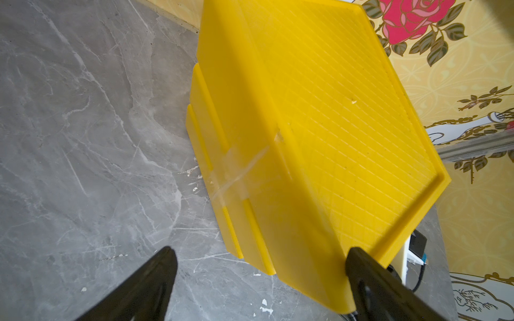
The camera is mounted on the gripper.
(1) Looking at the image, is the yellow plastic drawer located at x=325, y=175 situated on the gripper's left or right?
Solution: Right.
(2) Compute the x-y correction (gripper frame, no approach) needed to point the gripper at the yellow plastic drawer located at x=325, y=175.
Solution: Right by 0.043 metres and up by 0.026 metres.
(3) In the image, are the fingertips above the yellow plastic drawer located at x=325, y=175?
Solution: No.
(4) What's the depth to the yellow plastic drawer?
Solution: About 0.115 metres.
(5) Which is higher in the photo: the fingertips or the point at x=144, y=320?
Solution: The fingertips.
